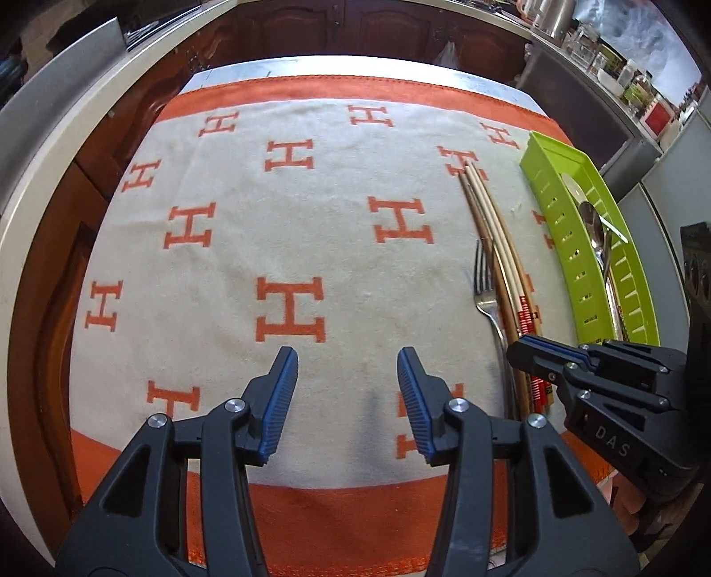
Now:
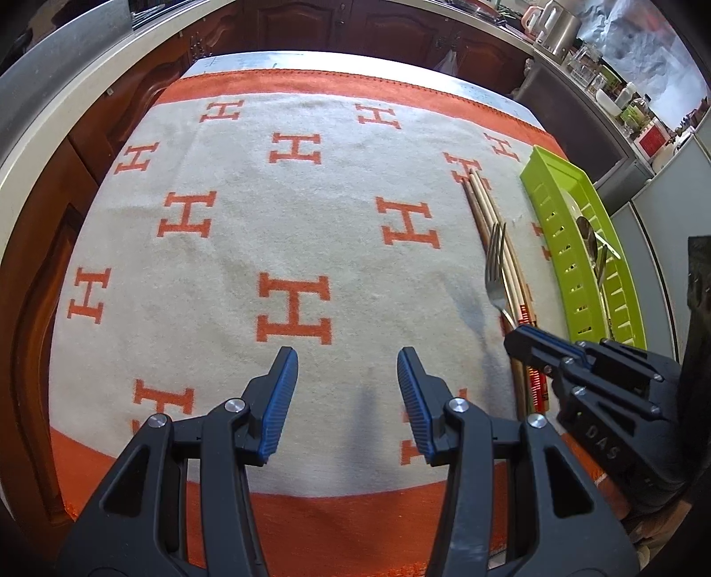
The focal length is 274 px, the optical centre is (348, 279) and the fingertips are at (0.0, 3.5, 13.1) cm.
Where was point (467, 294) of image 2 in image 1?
[462, 288]
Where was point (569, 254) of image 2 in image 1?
[572, 240]
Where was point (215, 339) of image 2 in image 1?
[218, 341]
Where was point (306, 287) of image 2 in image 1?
[301, 288]
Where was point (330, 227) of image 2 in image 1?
[323, 230]
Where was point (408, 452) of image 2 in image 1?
[403, 446]
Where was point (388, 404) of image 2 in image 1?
[381, 398]
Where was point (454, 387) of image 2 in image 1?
[451, 382]
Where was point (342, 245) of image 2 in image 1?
[334, 246]
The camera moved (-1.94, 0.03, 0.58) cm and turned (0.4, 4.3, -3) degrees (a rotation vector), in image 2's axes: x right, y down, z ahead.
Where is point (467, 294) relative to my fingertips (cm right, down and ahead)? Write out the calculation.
Match in image 1: (462, 288)
Lens distortion: small
With the camera's turn undone = (462, 288) rotated by (-0.4, -4.3, 3) degrees = (438, 295)
Shift in x = 438 - 467 = -29 px
Pixels from centre = 438 - 348 = 90 px
Depth = (focal length * move right - pixels from centre * move ahead) / shift = (274 * (-1.94) - 90 * 0.58) / (-29) = (-531.56 - 52.2) / (-29) = -583.76 / (-29) = 20.1 cm
Right of the camera ~ 9.3 cm
Down from the camera ~ 1.2 cm
From the fingertips = (right, down, depth) - fingertips = (9.3, 1.2, 20.1) - (0.0, 3.5, 13.1) = (9.3, -2.3, 7.0) cm
If I closed now, would that point be between the fingertips? no
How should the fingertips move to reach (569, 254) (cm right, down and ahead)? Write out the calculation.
Match in image 1: (572, 240)
Lens distortion: too large to triangulate
Depth ~ 20.0 cm
Right of the camera ~ 21.4 cm
Down from the camera ~ -2.4 cm
From the fingertips = (right, down, depth) - fingertips = (21.4, -2.4, 20.0) - (0.0, 3.5, 13.1) = (21.4, -5.9, 6.9) cm
If I closed now, would that point be between the fingertips? no
